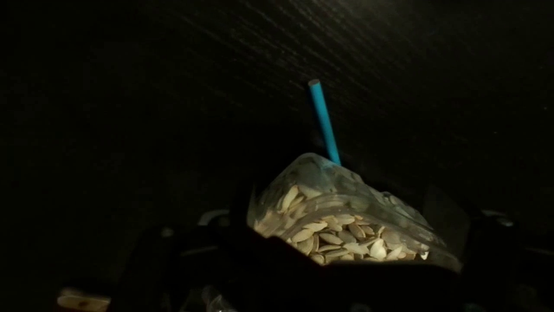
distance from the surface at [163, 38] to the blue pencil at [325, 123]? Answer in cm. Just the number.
11.1

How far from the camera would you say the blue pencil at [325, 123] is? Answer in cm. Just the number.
21.4

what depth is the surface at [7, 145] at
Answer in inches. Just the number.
7.3

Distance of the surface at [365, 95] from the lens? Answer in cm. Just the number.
21.4

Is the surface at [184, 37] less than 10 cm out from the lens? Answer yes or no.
no

